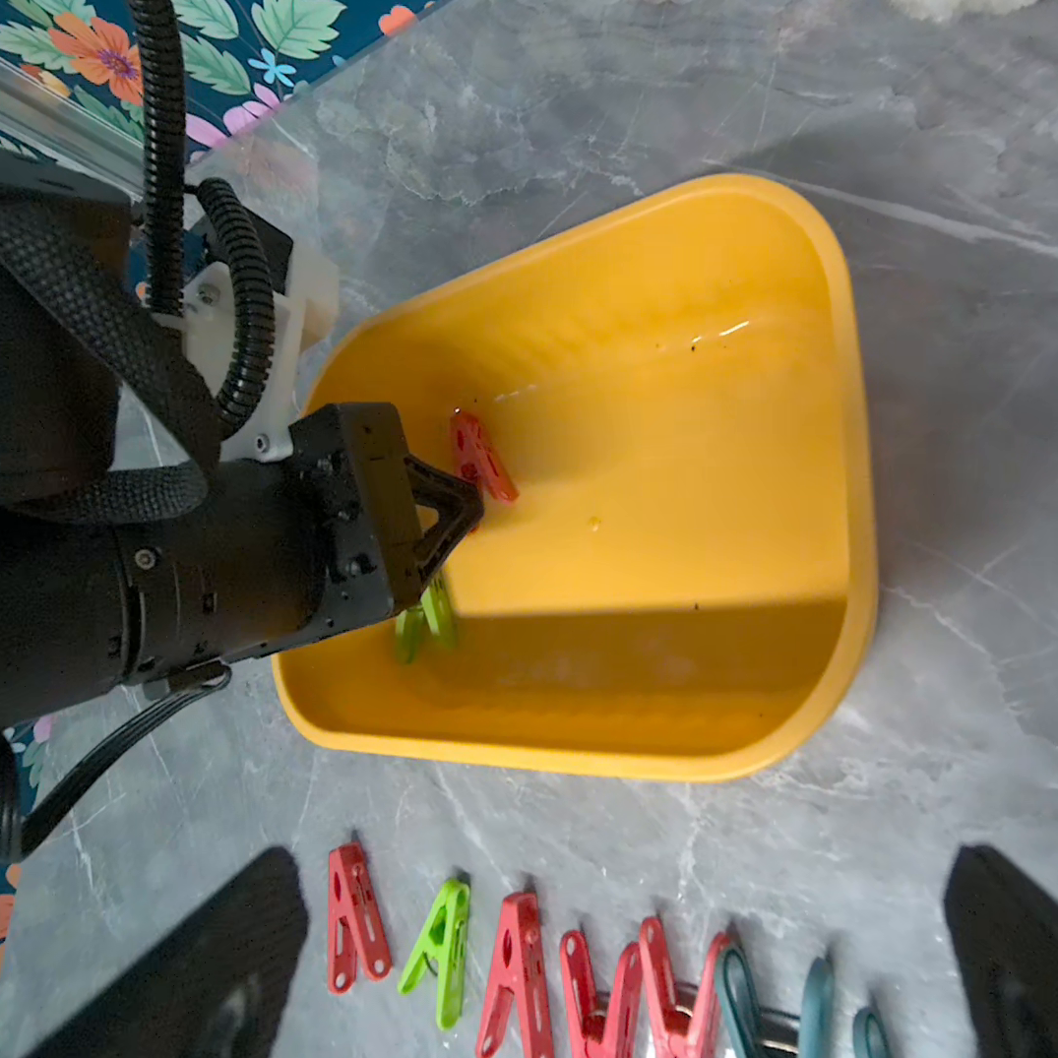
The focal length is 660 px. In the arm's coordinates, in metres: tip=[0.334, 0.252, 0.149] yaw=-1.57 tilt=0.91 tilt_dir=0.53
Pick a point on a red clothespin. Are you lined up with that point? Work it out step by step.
Red clothespin: pixel (517, 974)
Spot straight below the gripper: (857, 794)
Offset right in the image ≈ -0.127 m
Offset up in the image ≈ -0.065 m
Image right, in the arm's axes = (cos(yaw), sin(yaw)) = (cos(-1.57), sin(-1.57)) = (0.001, -1.000)
Image up, in the arm's axes = (-sin(yaw), cos(yaw)) = (1.000, 0.001)
Move = offset right × image right + offset up × image up = -0.127 × (0.001, -1.000) + (-0.065) × (1.000, 0.001) = (-0.065, 0.127) m
Target = tip + move = (0.334, 0.252) + (-0.065, 0.127) = (0.269, 0.379) m
Distance to move = √((-0.065)² + 0.127²) = 0.143 m
Lined up (within 0.02 m)? 0.143 ≥ 0.02, so no
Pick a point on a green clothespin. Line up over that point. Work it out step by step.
Green clothespin: pixel (438, 954)
Spot straight below the gripper: (857, 794)
Offset right in the image ≈ -0.171 m
Offset up in the image ≈ -0.067 m
Image right, in the arm's axes = (cos(yaw), sin(yaw)) = (cos(-1.57), sin(-1.57)) = (0.001, -1.000)
Image up, in the arm's axes = (-sin(yaw), cos(yaw)) = (1.000, 0.001)
Move = offset right × image right + offset up × image up = -0.171 × (0.001, -1.000) + (-0.067) × (1.000, 0.001) = (-0.067, 0.171) m
Target = tip + move = (0.334, 0.252) + (-0.067, 0.171) = (0.267, 0.423) m
Distance to move = √((-0.067)² + 0.171²) = 0.184 m
Lined up before moving (within 0.02 m)? 0.184 ≥ 0.02, so no
